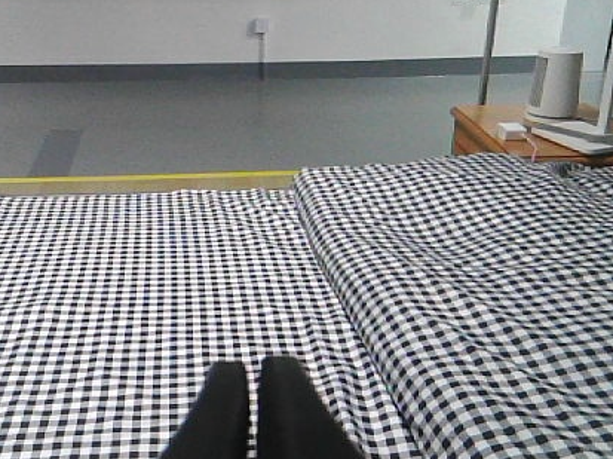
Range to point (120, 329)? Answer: 0.983 metres
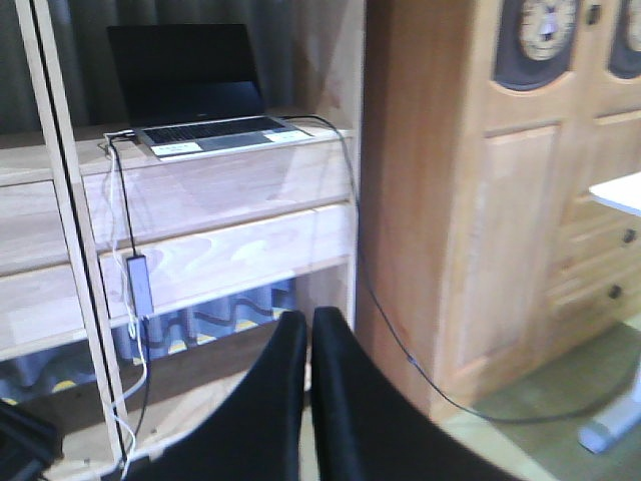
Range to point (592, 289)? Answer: 1.547 metres
